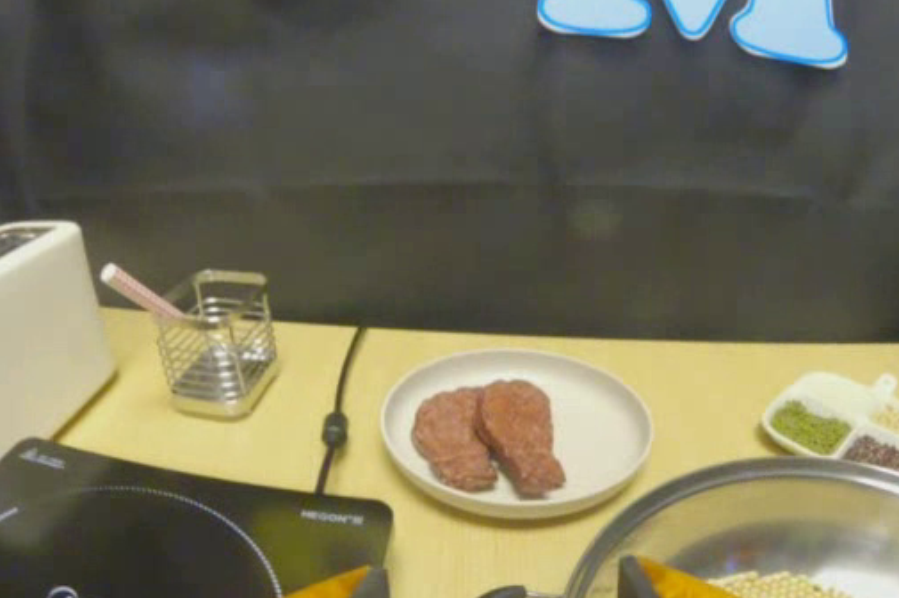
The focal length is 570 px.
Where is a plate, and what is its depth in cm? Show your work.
Location: (600, 415)
Endpoints: (383, 434), (650, 434)
Size in the image = 650 - 383 = 267 px
Physical size ≈ 21.4 cm
Depth = focal length · physical size / size in the image = 570 · 21.4 / 267 = 45.7 cm
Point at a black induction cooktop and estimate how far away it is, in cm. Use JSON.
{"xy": [102, 554], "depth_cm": 21.5}
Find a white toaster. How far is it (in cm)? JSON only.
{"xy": [22, 317], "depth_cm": 32.9}
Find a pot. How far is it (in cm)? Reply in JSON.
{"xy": [860, 527], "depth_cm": 28.6}
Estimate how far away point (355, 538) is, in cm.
27.1
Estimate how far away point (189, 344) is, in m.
0.444
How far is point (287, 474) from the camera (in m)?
0.390
